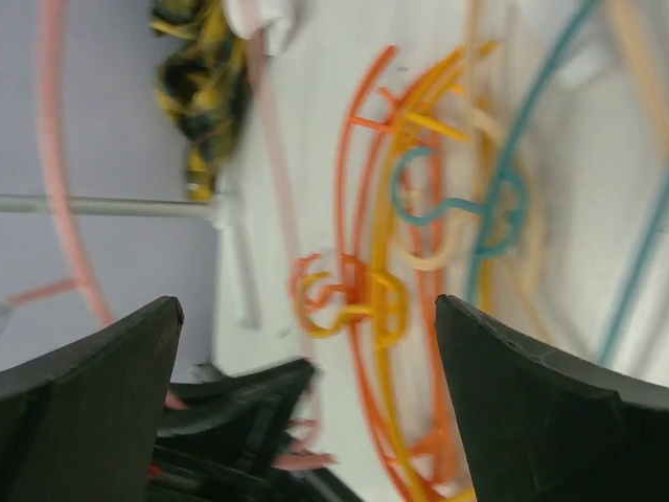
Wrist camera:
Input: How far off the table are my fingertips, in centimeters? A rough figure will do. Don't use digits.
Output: twenty-two centimetres
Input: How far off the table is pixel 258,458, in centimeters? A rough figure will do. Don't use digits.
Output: seventeen centimetres
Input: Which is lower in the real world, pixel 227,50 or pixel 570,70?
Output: pixel 570,70
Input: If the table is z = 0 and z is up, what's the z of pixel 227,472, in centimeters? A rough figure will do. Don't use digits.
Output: nineteen centimetres
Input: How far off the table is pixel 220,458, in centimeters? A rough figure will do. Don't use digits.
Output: nineteen centimetres
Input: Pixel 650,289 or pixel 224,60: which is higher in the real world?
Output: pixel 224,60
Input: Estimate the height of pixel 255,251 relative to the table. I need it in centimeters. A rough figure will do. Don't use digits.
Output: zero centimetres
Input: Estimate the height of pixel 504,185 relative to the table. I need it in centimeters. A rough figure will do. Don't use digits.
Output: three centimetres
